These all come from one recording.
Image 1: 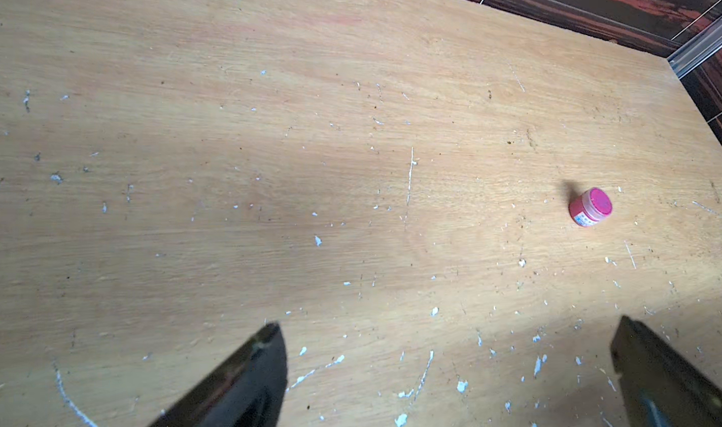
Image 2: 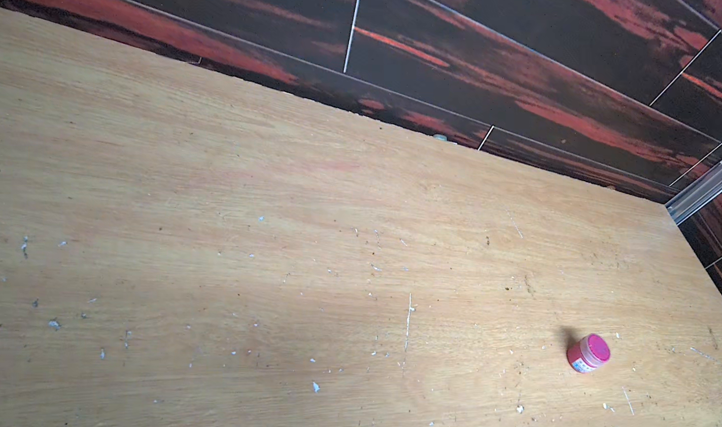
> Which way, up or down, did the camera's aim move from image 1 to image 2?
Up.
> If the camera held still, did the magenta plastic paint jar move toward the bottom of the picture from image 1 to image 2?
Yes.
